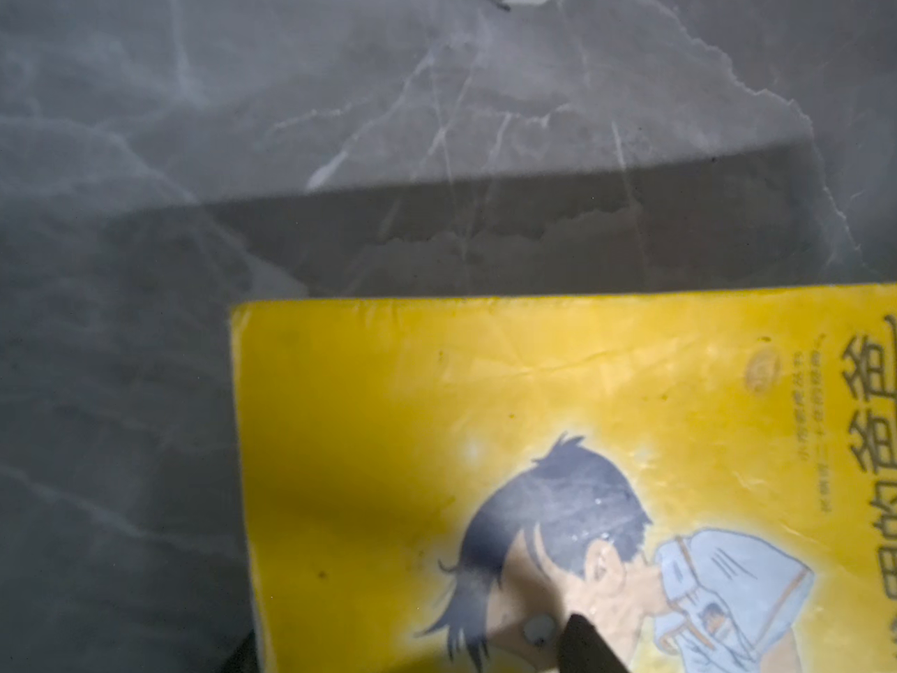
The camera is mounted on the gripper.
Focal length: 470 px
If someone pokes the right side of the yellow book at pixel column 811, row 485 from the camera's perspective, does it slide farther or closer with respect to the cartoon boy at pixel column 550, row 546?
closer

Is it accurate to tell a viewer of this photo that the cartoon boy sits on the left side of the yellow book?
yes

